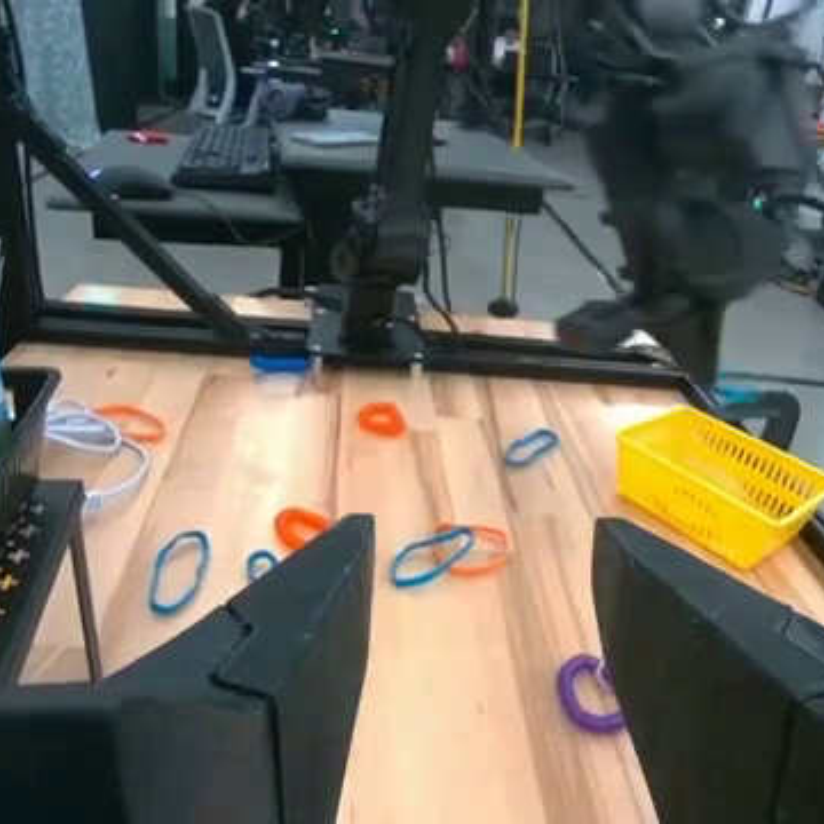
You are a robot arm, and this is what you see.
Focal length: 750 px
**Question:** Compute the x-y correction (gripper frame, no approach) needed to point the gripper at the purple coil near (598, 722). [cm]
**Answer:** 8.7 right, 25.4 down

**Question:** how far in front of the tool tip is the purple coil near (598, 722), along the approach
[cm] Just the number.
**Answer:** 23.6

